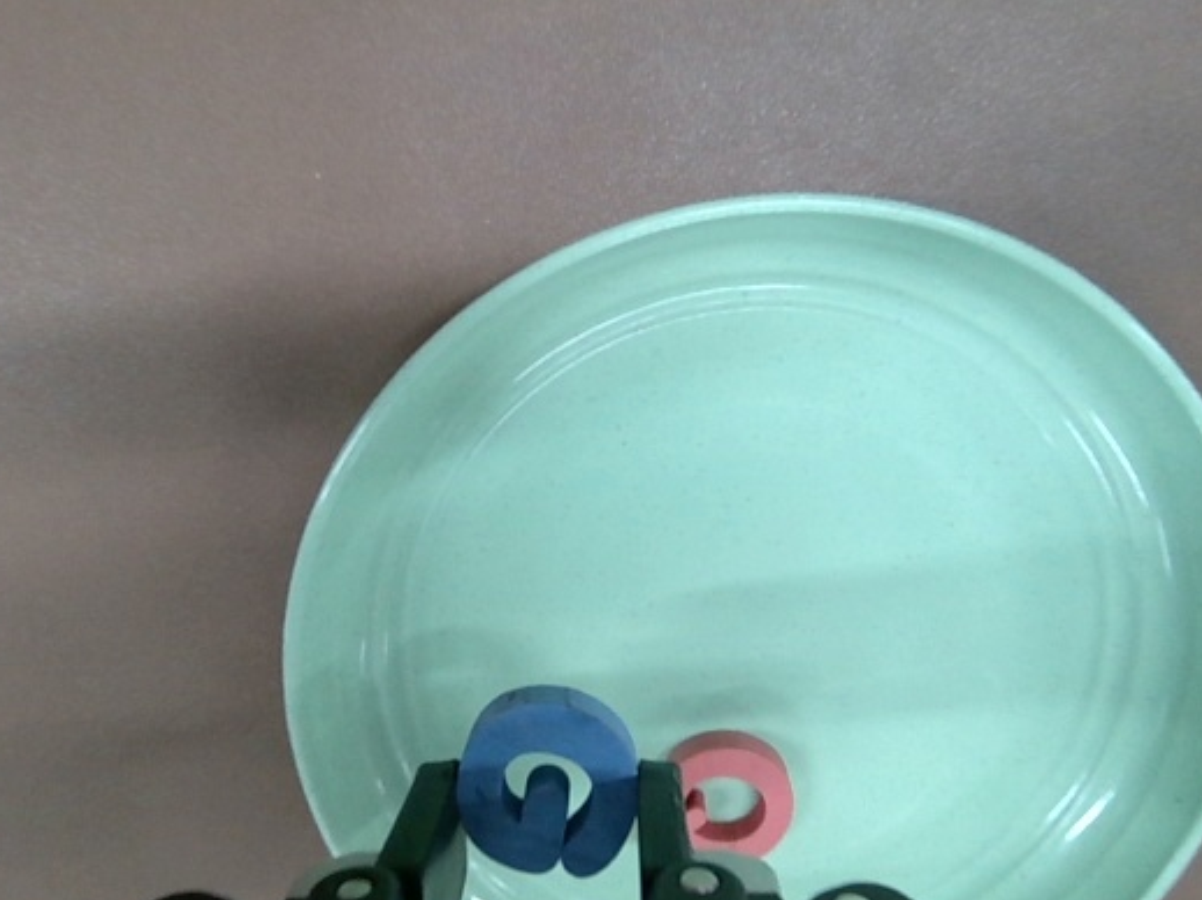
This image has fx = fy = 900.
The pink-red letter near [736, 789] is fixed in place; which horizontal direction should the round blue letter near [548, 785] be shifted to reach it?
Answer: Right
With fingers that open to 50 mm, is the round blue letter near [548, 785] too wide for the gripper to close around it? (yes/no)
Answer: No
